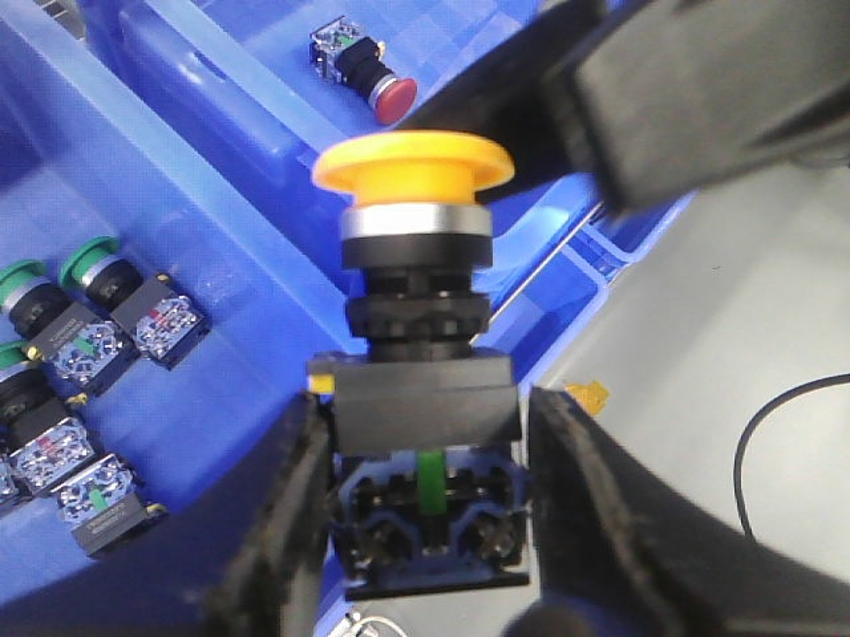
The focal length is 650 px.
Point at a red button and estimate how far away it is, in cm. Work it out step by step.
Pixel: (396, 98)
Endpoints: (378, 118), (415, 82)
Size in pixels = sqrt((415 - 378)**2 + (118 - 82)**2) = 52 px
Actual size ~ 3.8 cm
Distance from the camera = focal length * actual size / size in pixels = 650 * 3.8 / 52 = 47.5 cm
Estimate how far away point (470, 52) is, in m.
0.53
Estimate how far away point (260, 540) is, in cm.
7.4
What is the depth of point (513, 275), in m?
0.27
